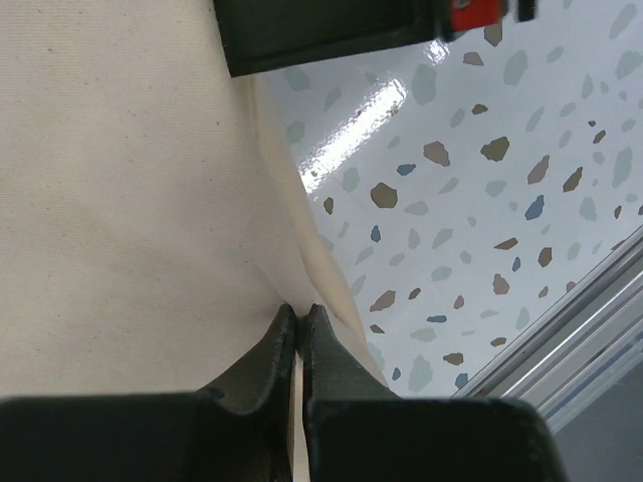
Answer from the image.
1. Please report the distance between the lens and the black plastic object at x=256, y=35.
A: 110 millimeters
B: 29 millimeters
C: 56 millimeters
A
